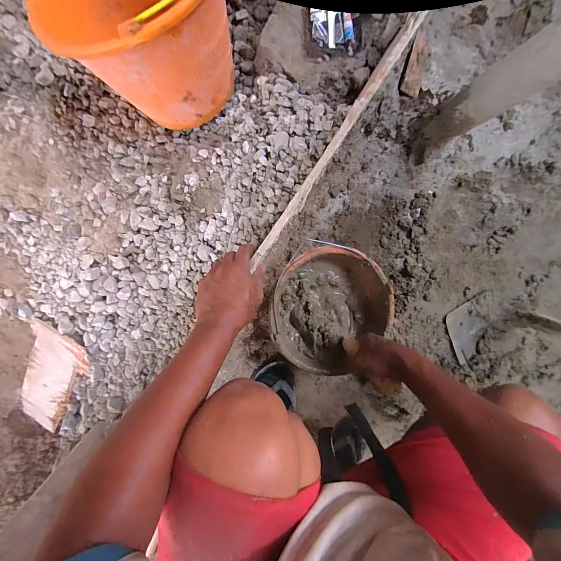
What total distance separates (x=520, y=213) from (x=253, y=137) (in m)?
0.760

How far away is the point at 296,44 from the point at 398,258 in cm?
52.4

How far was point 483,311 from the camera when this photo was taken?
776 millimetres

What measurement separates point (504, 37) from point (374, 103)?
459 millimetres

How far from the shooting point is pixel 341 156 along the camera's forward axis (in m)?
0.664

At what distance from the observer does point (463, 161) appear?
74.5cm

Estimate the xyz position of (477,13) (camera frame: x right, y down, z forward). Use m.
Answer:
(0.504, -0.685, 0.723)

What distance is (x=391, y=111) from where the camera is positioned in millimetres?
683

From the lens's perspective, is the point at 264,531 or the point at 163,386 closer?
the point at 264,531

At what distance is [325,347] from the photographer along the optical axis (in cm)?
58.6

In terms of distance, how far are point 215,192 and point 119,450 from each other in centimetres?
41.2

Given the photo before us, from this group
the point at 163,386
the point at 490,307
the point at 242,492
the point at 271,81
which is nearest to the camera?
the point at 242,492

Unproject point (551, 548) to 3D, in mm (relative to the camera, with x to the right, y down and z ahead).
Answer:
(213, 211, 222)

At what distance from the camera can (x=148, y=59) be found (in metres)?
0.426

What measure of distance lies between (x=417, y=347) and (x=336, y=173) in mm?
501

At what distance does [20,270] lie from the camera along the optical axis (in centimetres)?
66.9

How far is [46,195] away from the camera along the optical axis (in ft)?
1.994

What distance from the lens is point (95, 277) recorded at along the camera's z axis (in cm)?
62.7

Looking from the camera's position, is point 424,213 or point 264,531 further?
point 424,213

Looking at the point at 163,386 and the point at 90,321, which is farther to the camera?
the point at 90,321

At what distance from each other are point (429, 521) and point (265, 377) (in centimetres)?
39.6

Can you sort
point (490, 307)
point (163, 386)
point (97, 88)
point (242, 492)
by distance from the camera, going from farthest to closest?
point (490, 307) → point (97, 88) → point (163, 386) → point (242, 492)

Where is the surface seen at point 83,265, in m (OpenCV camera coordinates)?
(-0.439, -0.033, 0.627)
